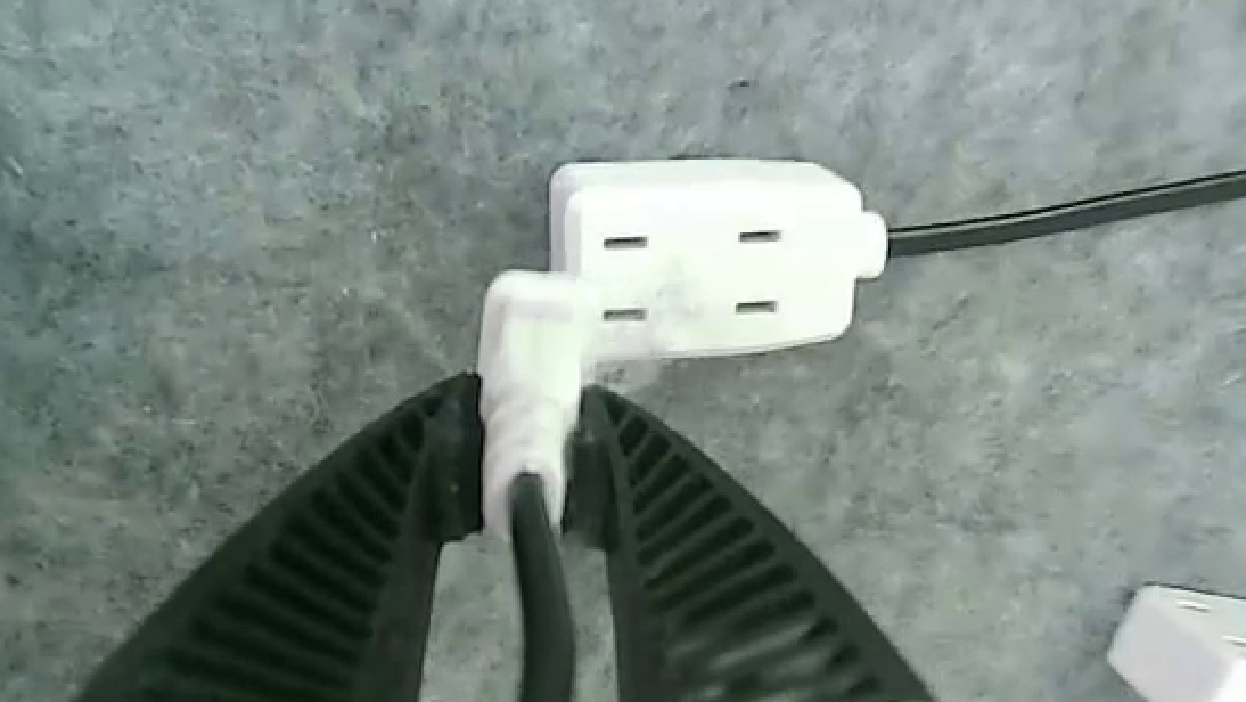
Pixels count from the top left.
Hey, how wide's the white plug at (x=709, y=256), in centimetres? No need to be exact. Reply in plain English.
A grasp on the white plug at (x=709, y=256) requires a jaw opening of about 3 cm.

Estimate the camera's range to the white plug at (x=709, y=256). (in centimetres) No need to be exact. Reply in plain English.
The distance from the camera to the white plug at (x=709, y=256) is 16 cm.

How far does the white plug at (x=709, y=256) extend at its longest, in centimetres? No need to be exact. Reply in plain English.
The object referred to as the white plug at (x=709, y=256) is roughly 6 cm long.

